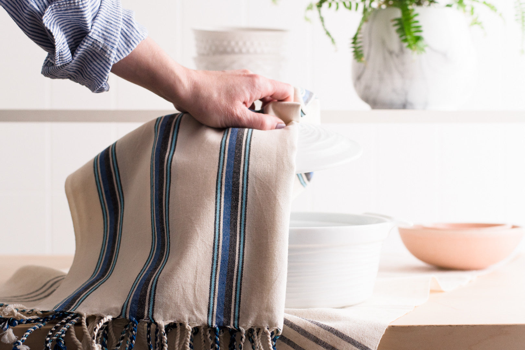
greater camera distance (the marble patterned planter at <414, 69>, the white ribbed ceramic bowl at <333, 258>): The marble patterned planter.
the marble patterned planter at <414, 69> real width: 20.7 cm.
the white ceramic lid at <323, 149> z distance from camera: 87.4 cm.
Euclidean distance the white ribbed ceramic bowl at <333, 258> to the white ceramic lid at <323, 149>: 13.1 cm.
